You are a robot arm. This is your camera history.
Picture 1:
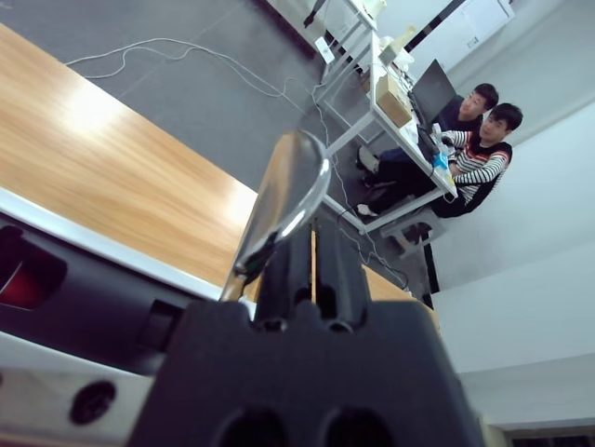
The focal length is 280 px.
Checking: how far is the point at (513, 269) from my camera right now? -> 2.12 meters.
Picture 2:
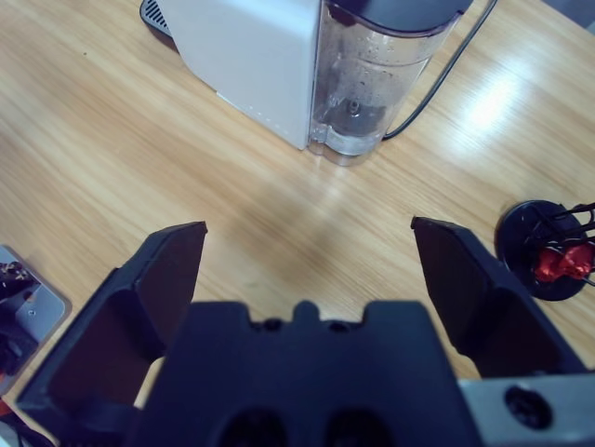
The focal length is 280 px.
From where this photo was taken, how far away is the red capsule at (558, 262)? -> 0.25 meters.
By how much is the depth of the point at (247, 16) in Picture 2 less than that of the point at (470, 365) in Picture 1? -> 1.82 meters.
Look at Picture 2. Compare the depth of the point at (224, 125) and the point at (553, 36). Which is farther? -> The point at (553, 36).
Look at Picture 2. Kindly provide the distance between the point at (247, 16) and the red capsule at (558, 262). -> 0.33 meters.
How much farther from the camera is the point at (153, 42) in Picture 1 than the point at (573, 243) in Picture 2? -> 1.36 meters.
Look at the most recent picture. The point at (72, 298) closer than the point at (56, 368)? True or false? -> False.
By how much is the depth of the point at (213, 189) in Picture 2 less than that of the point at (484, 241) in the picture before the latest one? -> 2.24 meters.
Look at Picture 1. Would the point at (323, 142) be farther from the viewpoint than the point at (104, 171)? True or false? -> True.
